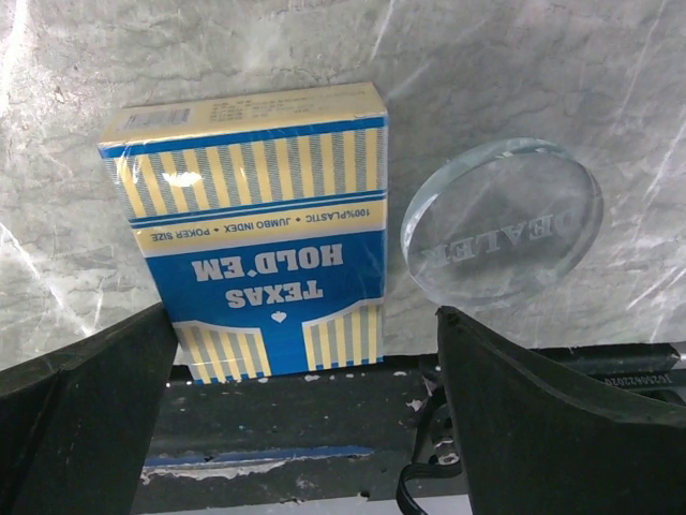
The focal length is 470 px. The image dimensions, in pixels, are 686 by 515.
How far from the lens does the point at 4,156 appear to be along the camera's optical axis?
0.118 meters

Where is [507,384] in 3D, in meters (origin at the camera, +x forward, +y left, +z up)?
(0.092, -0.032, -0.025)

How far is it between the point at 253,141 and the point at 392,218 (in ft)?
0.195

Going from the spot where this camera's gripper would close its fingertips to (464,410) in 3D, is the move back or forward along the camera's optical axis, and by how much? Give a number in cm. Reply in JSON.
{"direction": "back", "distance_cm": 2.8}

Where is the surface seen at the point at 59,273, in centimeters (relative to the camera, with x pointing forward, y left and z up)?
(14.5, 9.1, -0.5)

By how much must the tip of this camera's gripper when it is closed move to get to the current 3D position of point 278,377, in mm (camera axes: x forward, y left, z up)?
(45, 15, -32)

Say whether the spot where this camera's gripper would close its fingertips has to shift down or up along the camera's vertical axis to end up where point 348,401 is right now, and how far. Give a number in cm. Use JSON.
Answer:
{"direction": "down", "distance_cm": 4.7}

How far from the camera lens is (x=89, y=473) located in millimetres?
93

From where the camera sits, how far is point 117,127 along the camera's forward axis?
0.106 meters

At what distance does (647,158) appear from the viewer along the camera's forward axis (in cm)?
14.8

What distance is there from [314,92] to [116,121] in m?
0.049

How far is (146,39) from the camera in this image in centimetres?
10.6

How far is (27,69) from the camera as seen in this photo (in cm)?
10.6

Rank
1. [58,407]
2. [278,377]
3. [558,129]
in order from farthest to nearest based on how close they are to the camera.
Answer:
1. [278,377]
2. [558,129]
3. [58,407]

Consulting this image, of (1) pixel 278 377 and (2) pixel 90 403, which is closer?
(2) pixel 90 403

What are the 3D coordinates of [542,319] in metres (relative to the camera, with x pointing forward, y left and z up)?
(0.193, -0.081, -0.025)

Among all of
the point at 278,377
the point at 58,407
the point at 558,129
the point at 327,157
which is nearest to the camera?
the point at 58,407

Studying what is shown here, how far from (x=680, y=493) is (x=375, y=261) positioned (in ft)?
0.285

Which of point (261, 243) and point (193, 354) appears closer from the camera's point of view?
point (261, 243)

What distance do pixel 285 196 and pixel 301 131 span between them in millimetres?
17

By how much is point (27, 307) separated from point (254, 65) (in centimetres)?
11.4

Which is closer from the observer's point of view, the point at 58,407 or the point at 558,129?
the point at 58,407

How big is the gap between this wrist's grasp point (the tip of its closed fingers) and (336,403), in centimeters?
8.0

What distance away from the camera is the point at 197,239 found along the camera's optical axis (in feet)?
0.388

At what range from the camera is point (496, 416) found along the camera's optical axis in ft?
0.324

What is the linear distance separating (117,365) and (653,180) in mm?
168

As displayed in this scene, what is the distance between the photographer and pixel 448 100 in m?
0.126
